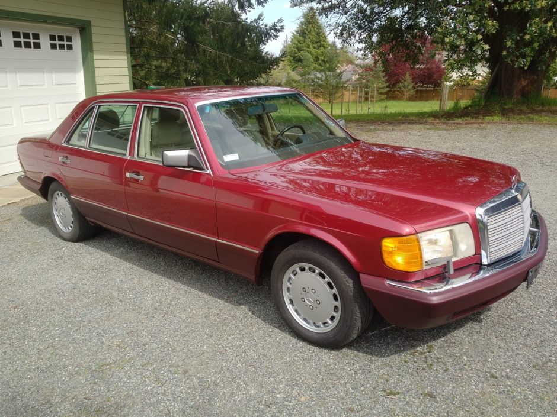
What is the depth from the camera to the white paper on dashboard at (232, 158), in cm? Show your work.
Edge pixels: (223, 159), (238, 156)
Real size across the view ≈ 12.0 cm
Apparent size = √((238 − 223)² + (159 − 156)²) = 15 px
Focal length ≈ 510 px
Depth = focal length × real size / apparent size = 510 × 12.0 / 15 = 408.0 cm
